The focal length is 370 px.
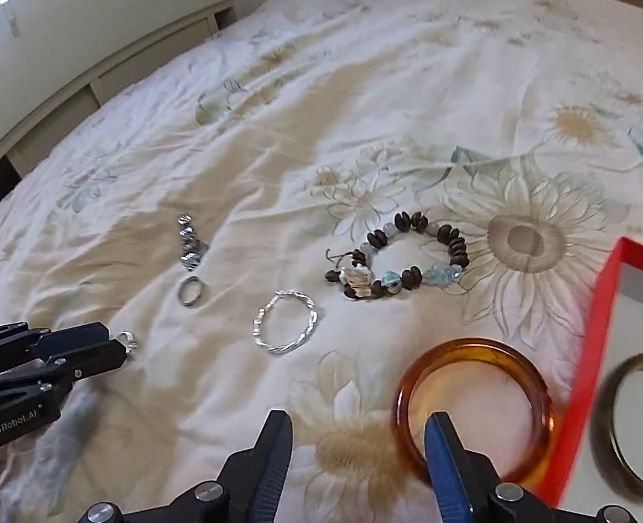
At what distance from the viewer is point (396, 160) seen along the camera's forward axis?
0.28 metres

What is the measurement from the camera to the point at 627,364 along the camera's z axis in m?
0.13

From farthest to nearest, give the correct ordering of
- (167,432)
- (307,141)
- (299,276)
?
(307,141)
(299,276)
(167,432)

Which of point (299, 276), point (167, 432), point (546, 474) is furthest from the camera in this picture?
point (299, 276)

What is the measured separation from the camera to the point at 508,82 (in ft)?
1.21

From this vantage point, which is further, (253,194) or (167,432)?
(253,194)

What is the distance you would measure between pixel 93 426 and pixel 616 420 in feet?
0.97

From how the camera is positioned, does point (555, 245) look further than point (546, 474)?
Yes

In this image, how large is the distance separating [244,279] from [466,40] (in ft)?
1.79

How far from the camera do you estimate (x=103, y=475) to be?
0.17 m

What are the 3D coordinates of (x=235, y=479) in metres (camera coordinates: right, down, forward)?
(-0.022, 0.052, 0.078)

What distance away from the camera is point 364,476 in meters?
0.14

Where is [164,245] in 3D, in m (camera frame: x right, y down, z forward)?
(-0.129, -0.017, 0.287)

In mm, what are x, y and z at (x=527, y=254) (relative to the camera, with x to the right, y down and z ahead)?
(120, -8, 195)

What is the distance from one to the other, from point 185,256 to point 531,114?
34.2 centimetres

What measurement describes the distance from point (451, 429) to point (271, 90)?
1.572 feet

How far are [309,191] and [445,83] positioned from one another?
0.23 meters

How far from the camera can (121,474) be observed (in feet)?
0.54

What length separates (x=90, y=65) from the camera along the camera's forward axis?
1197mm

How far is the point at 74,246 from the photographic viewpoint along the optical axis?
310mm

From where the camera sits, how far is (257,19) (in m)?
1.08

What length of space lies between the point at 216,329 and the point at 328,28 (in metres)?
0.75

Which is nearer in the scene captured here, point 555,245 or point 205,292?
point 555,245
